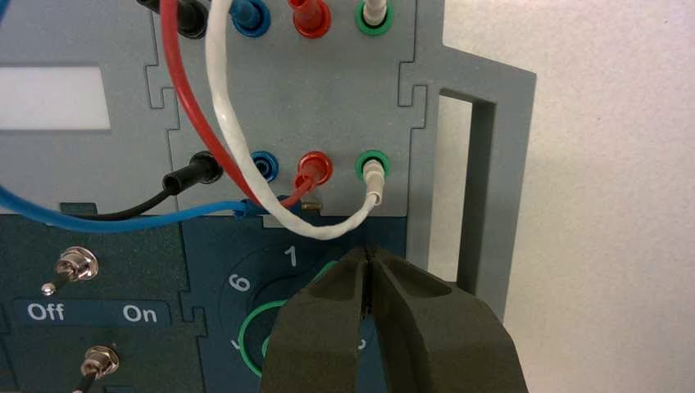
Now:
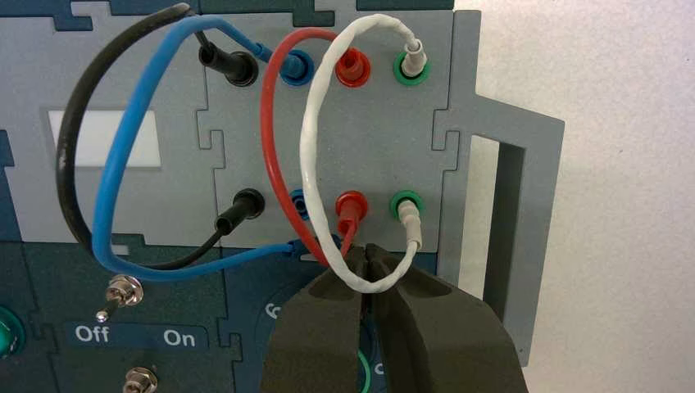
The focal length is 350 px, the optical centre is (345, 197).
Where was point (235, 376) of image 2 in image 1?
[201, 352]
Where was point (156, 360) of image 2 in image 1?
[116, 338]
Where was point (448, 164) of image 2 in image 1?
[416, 121]
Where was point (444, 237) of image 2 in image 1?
[413, 199]
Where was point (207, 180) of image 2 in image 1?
[161, 143]
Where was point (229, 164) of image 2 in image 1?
[184, 124]
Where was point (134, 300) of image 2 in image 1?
[88, 274]
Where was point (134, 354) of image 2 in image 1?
[93, 332]
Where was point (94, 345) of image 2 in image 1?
[49, 323]
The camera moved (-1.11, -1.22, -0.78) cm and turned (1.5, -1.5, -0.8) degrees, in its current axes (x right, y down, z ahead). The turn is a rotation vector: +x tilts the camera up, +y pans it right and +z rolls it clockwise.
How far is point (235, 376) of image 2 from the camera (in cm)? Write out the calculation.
Match in image 1: (201, 352)
Lens distortion: small
Without the rotation = (201, 352) rotated by (-1.5, 1.5, 0.8) degrees = (208, 359)
Parallax in x = 208 - 235 = -27 px
Pixels from centre = 208 - 345 = -137 px
Depth = (focal length * move right - pixels from centre * move ahead) / parallax = (350 * (-1.11) - (-137) * (-0.78)) / (-27) = (-388.5 - 106.86) / (-27) = -495.36 / (-27) = 18.3 cm
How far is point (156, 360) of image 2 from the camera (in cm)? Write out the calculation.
Match in image 1: (116, 338)
Lens distortion: small
Without the rotation = (116, 338) rotated by (-1.5, 1.5, 0.8) degrees = (125, 343)
Parallax in x = 125 - 156 = -31 px
Pixels from centre = 125 - 345 = -220 px
Depth = (focal length * move right - pixels from centre * move ahead) / parallax = (350 * (-1.11) - (-220) * (-0.78)) / (-31) = (-388.5 - 171.6) / (-31) = -560.1 / (-31) = 18.1 cm
